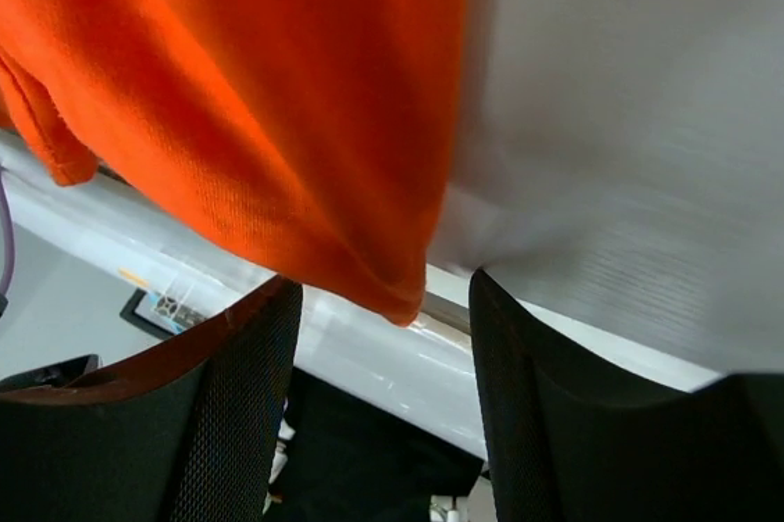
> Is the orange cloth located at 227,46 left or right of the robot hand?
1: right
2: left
2
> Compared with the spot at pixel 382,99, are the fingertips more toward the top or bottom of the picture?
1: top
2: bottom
2
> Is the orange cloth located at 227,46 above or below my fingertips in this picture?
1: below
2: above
2
